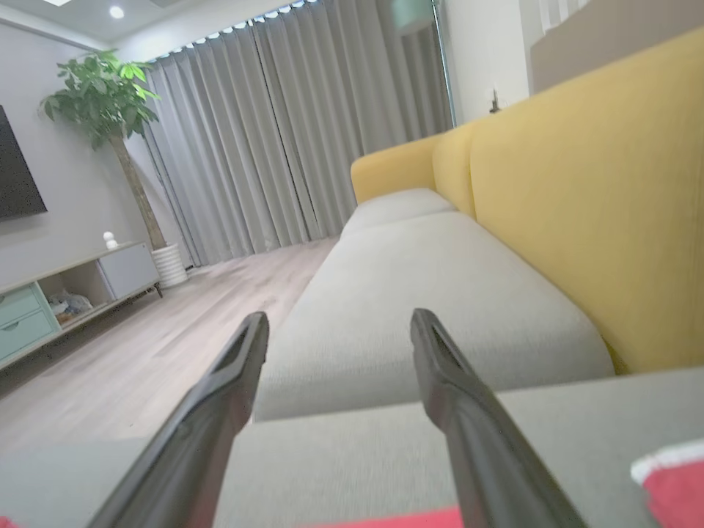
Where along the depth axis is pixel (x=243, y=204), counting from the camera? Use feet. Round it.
12 feet.

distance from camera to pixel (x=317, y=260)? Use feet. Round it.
9 feet.

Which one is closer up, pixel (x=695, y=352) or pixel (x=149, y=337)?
Pixel (x=695, y=352).

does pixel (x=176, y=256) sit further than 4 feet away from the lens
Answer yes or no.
Yes.

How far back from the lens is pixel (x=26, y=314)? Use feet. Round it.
6 feet.

